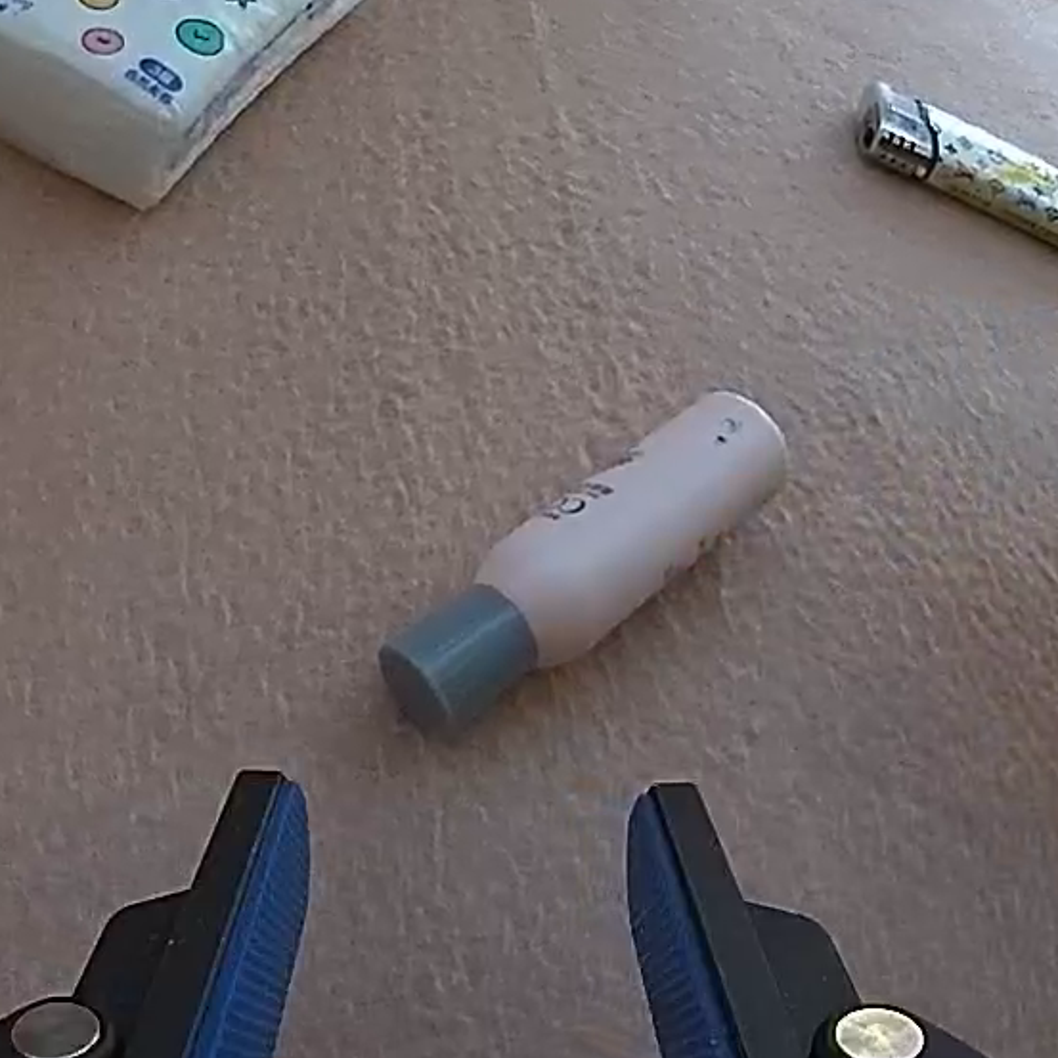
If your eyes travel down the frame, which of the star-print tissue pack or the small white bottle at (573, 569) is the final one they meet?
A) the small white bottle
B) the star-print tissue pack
A
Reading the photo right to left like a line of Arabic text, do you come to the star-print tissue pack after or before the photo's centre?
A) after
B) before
A
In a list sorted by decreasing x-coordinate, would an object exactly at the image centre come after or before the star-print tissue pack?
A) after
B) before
B
